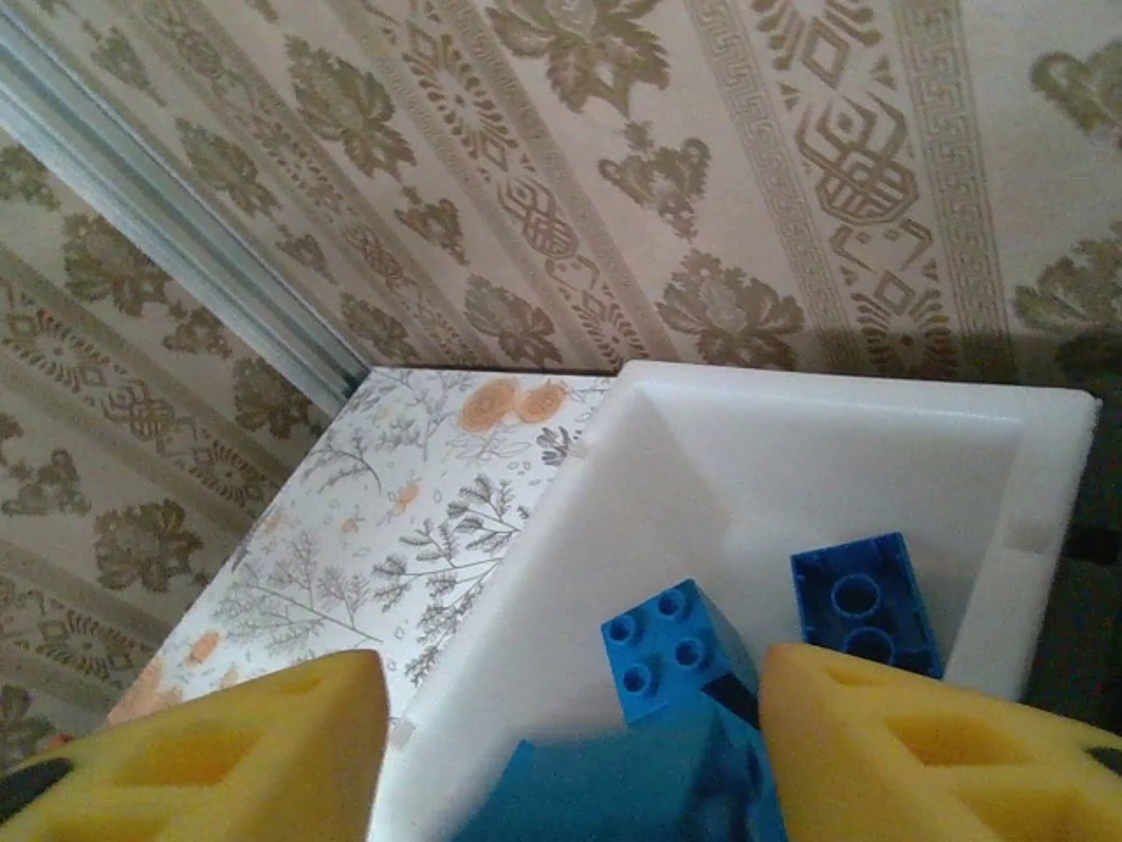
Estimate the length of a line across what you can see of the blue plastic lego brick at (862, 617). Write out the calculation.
True size: about 3.1 cm
Endpoints: (804, 630), (922, 604)
Size in the image = sqrt((922 - 804)^2 + (630 - 604)^2) = 121 px
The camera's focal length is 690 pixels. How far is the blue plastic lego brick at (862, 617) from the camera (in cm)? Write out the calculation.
Distance = focal length * true size / size in the image = 690 * 3.1 / 121 = 17.7 cm
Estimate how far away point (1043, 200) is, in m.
0.189
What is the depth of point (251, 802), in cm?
5.7
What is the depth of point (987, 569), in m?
0.124
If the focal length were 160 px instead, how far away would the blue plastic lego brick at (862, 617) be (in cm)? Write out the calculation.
Distance = focal length * true size / size in the image = 160 * 3.1 / 121 = 4.1 cm
